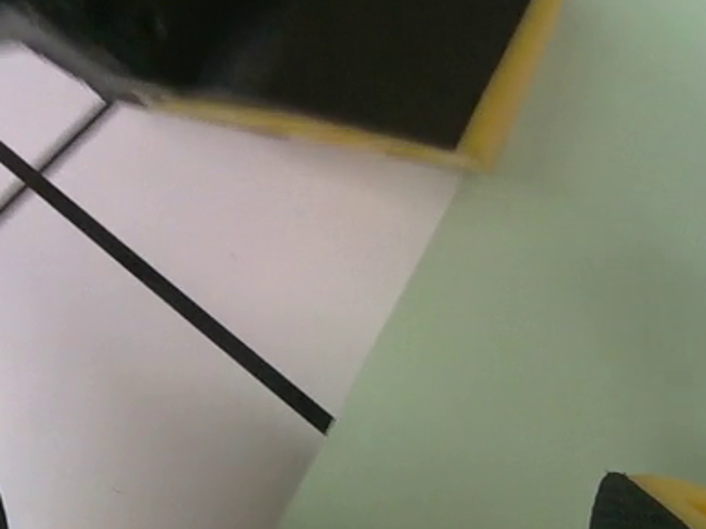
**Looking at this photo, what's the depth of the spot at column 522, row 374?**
153 mm

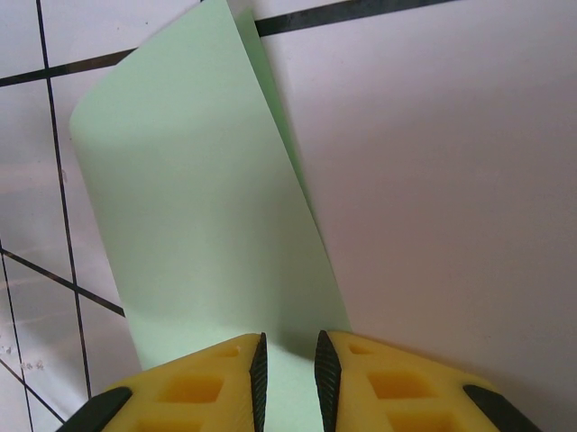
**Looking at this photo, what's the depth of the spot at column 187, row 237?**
114 mm

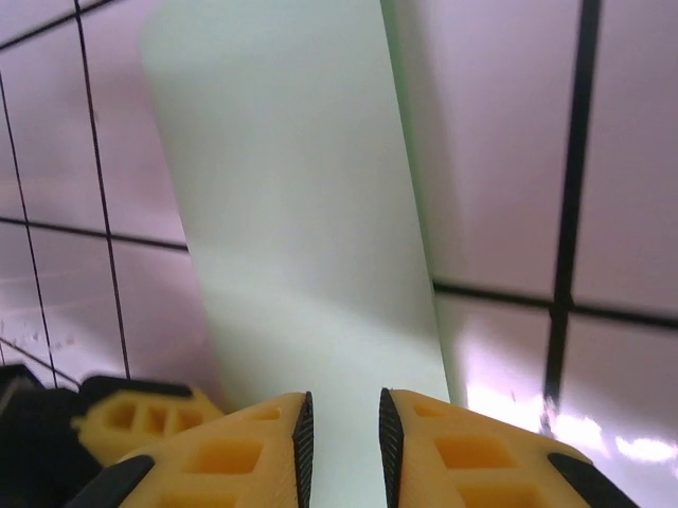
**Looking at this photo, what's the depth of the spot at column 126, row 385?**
156 mm

